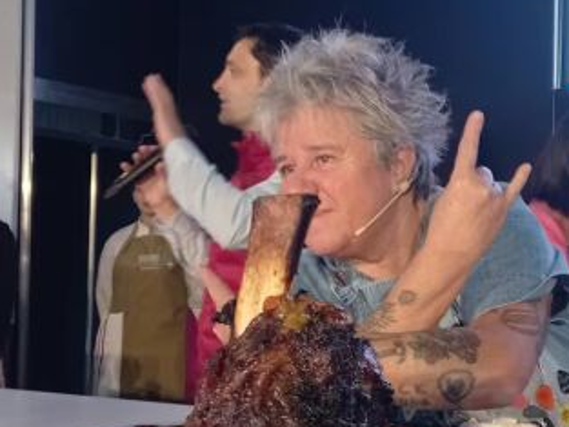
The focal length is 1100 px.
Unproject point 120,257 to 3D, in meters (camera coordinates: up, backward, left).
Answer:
(-0.16, -3.95, 0.57)

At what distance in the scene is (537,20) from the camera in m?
3.39

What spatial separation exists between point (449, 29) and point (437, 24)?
58mm

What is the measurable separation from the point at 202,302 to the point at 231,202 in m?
0.44

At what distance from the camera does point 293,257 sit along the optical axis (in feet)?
4.18

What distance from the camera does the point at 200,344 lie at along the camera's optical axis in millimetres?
3511

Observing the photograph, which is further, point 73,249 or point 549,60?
point 73,249

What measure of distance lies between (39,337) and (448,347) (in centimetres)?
277

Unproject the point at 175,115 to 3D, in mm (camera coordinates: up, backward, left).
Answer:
(338, -3865, 373)

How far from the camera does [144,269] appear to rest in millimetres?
3851

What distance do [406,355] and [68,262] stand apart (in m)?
2.73

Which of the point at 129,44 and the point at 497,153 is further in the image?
the point at 129,44

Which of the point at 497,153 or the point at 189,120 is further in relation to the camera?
the point at 189,120

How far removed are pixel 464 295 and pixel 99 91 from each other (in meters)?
2.51

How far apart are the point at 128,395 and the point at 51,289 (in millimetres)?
575

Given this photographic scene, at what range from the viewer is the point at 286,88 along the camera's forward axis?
2.37 m

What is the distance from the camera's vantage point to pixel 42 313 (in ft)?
13.6

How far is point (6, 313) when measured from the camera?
3805 millimetres

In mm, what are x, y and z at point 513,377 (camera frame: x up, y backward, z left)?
(-252, -1664, -352)

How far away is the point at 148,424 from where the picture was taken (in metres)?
1.62

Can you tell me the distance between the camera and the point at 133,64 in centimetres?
422
